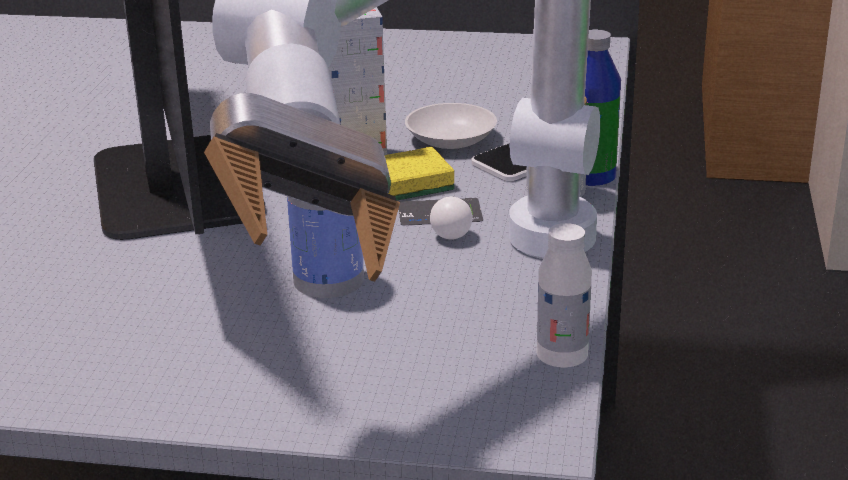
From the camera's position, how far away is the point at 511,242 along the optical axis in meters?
1.320

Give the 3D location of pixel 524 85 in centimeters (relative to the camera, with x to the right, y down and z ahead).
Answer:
(12.9, -19.8, 169.9)

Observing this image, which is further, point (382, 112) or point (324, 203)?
point (382, 112)

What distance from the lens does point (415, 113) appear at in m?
1.567

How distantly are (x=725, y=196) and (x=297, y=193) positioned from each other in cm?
206.5

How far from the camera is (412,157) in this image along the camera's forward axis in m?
1.453

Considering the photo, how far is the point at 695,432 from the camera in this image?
2071 millimetres

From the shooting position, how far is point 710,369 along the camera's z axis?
2.222 m

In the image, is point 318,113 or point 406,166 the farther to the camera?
point 406,166

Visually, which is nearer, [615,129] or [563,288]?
[563,288]

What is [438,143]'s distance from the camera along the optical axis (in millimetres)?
1505

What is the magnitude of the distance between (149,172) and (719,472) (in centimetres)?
102.0

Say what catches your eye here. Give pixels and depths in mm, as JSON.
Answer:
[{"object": "bowl", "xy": [450, 124], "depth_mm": 1579}, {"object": "monitor", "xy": [158, 184], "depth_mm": 1420}]

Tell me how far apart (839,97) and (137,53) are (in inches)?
60.88

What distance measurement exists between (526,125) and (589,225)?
12.0cm

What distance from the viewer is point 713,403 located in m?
2.137

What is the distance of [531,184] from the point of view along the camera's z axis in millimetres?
1291

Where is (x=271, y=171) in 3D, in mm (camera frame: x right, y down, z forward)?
(-95, -43, 825)
